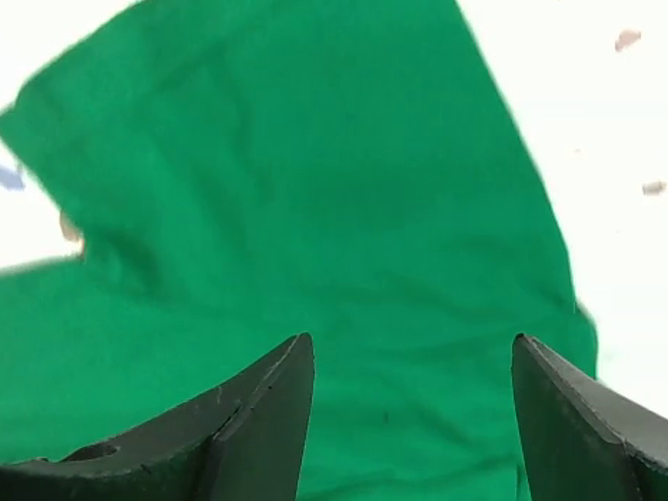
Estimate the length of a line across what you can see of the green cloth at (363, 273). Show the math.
Actual span ≈ 23.5 cm
Edge pixels: (22, 273), (570, 273)
Span in pixels = 570 - 22 = 548 px
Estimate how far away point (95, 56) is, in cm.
20.4
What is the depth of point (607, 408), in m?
0.095
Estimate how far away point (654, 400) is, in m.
0.263
